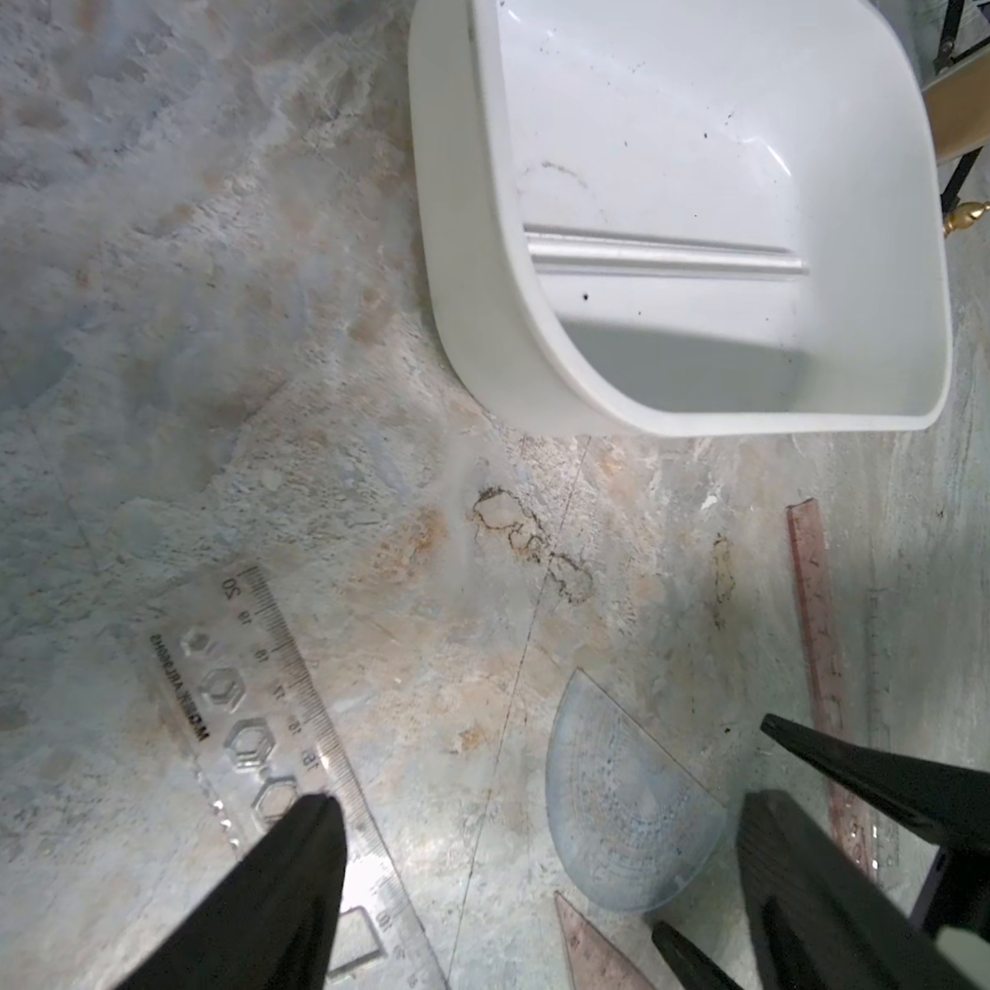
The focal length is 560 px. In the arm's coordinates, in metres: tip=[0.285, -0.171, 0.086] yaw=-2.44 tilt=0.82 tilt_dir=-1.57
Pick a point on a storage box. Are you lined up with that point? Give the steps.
Storage box: pixel (490, 299)
Going straight down, the gripper lands at: (385, 722)
Gap right in the picture ≈ 0.005 m
Gap up in the picture ≈ 0.100 m
Picture right, in the arm's axes = (cos(yaw), sin(yaw)) = (cos(-2.44), sin(-2.44)) = (-0.764, -0.645)
Picture up, in the arm's axes = (-sin(yaw), cos(yaw)) = (0.645, -0.764)
Move = gap right × picture right + gap up × picture up = 0.005 × (-0.764, -0.645) + 0.100 × (0.645, -0.764) = (0.061, -0.080) m
Target = tip + move = (0.285, -0.171) + (0.061, -0.080) = (0.346, -0.251) m
Distance to move = √(0.061² + (-0.080)²) = 0.101 m
Lined up (within 0.02 m)? 0.101 ≥ 0.02, so no
